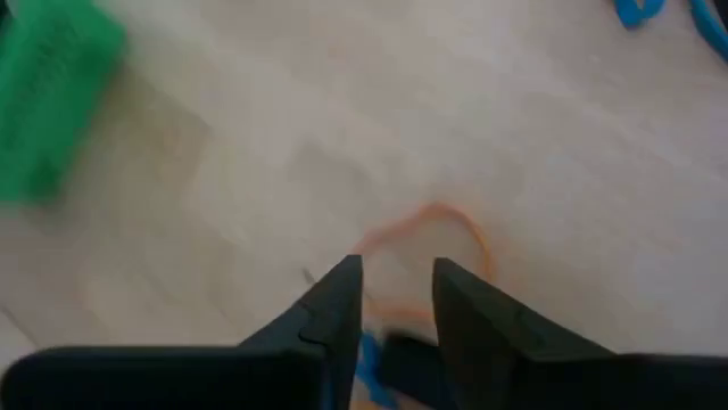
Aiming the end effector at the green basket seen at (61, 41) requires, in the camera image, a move up.
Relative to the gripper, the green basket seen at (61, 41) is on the left.
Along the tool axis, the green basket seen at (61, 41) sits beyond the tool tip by 114 millimeters.
